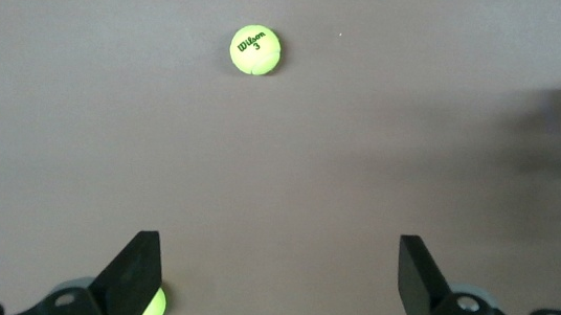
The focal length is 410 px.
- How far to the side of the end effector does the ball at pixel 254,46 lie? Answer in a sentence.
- It's 57 mm to the left.
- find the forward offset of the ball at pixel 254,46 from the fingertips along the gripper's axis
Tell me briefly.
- 382 mm more.
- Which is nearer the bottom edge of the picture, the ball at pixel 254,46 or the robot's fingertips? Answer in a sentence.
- The robot's fingertips are nearer the bottom of the picture than the ball at pixel 254,46.
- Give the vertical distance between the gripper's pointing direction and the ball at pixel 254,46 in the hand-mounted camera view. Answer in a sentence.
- Nudge it 105 mm up.
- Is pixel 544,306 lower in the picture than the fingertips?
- Yes.
